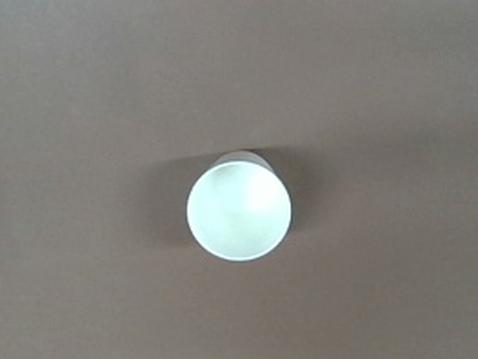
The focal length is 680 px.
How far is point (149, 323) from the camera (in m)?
0.610
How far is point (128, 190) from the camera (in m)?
0.584
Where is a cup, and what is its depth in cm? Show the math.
Location: (239, 205)
Opposite edges: (203, 246), (276, 173)
Apparent span = √((276 − 203)² + (246 − 173)²) = 103 px
Physical span ≈ 7.7 cm
Depth = focal length × physical span / apparent span = 680 × 7.7 / 103 = 50.8 cm
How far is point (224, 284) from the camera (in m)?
0.604
